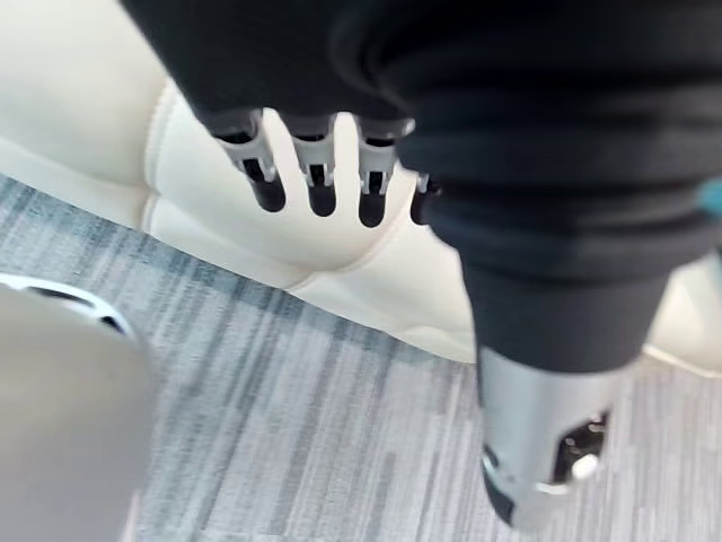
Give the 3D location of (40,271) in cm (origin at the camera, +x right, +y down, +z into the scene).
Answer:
(-45.8, -1.3, 47.0)

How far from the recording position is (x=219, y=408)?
554mm

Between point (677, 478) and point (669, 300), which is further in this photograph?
point (677, 478)

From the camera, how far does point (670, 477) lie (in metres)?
1.19

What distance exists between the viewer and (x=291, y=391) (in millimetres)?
614

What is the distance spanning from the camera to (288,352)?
0.62 metres

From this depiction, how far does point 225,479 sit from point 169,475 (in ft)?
0.27

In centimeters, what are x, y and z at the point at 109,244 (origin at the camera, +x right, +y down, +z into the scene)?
(-39.0, -5.5, 51.1)

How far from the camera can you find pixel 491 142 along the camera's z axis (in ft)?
0.13

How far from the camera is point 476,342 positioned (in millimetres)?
58

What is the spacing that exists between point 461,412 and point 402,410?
0.17 meters

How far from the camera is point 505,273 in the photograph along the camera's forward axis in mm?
44

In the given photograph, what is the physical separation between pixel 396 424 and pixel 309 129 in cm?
69.0

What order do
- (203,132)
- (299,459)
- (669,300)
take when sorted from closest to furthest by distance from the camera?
(203,132) → (669,300) → (299,459)

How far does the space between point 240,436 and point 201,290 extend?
9.82 inches

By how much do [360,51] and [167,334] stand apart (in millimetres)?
592

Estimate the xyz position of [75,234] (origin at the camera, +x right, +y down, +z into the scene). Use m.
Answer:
(-0.427, -0.068, 0.493)

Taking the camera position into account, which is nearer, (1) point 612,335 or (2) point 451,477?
(1) point 612,335

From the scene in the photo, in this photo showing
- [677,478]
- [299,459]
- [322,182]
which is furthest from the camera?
[677,478]

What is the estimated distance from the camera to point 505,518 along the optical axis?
68mm

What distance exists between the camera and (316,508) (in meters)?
0.61

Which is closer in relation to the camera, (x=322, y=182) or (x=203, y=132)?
(x=322, y=182)

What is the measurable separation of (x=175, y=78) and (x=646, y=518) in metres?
1.61
